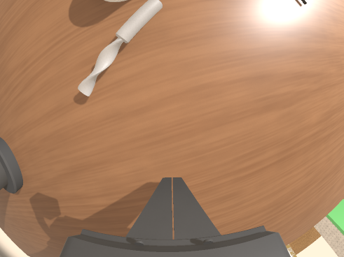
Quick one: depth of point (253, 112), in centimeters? 11.7
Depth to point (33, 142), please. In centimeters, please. 11.8
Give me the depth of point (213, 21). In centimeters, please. 9.5
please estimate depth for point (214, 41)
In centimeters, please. 10.0
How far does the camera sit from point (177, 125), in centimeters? 11.9
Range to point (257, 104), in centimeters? 11.6
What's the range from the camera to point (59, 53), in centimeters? 9.6
